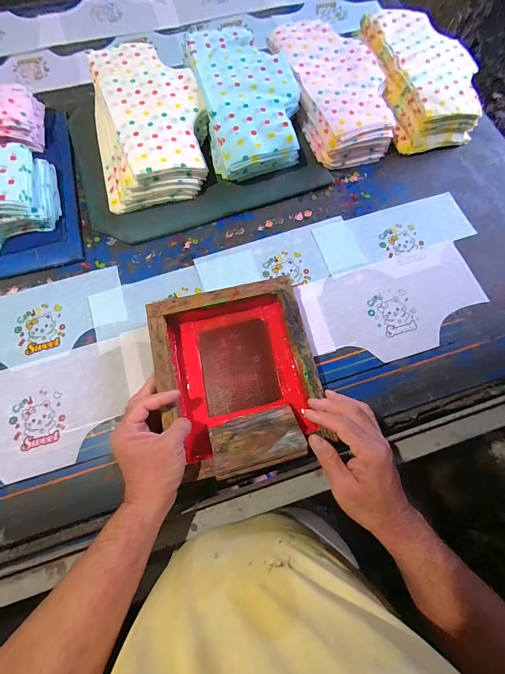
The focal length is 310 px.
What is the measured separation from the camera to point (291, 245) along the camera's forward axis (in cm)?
55.7

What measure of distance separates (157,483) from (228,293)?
27.0 centimetres

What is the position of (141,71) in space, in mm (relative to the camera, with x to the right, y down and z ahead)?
(-209, -501, 576)

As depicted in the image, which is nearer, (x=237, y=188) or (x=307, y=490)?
(x=307, y=490)

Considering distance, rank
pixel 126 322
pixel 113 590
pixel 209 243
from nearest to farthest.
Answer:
pixel 113 590, pixel 126 322, pixel 209 243

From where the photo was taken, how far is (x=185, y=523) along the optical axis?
41.1cm

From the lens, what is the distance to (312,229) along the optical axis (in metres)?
0.570

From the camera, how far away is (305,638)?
24.4 centimetres

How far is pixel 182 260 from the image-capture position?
21.38 inches

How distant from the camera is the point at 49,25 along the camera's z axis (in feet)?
2.533

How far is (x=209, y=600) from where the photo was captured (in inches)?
10.99

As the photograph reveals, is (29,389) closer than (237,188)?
Yes

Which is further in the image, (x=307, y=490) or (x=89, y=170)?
(x=89, y=170)

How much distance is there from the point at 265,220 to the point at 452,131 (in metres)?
0.419

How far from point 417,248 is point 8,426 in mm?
729

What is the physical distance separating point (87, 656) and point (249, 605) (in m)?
0.160

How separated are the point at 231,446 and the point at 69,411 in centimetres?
26.0

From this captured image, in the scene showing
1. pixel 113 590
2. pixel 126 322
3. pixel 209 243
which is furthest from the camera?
pixel 209 243

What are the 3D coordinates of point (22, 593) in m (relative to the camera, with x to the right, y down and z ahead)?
(-0.300, 0.334, 0.398)

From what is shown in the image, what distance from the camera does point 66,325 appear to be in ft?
1.650

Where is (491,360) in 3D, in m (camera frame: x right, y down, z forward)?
(0.402, 0.040, 0.514)

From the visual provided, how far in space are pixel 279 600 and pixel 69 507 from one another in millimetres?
322

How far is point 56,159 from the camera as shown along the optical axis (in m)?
0.608
